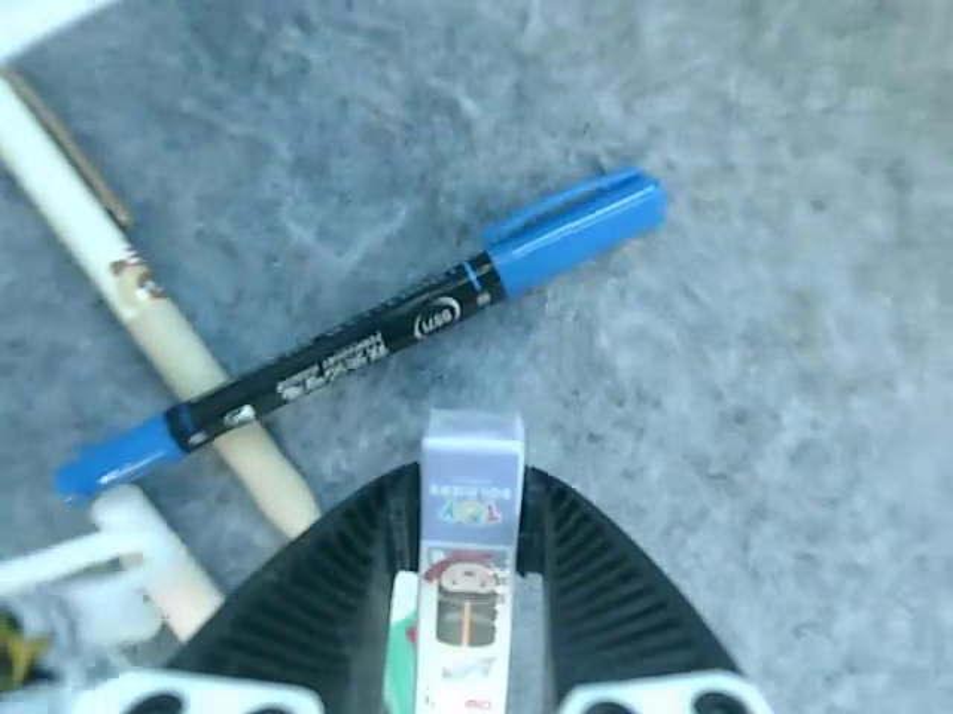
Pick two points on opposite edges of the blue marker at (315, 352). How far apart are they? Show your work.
Real size: about 15.0 cm
Edges: (56, 480), (659, 183)
Size in pixels = sqrt((659 - 56)^2 + (480 - 183)^2) = 672 px
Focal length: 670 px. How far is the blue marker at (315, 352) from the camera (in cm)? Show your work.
Distance = focal length * real size / size in pixels = 670 * 15.0 / 672 = 15.0 cm
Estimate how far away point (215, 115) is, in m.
0.152
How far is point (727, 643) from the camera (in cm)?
16.7
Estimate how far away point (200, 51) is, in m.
0.151
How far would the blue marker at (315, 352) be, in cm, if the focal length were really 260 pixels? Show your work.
Distance = focal length * real size / size in pixels = 260 * 15.0 / 672 = 5.8 cm
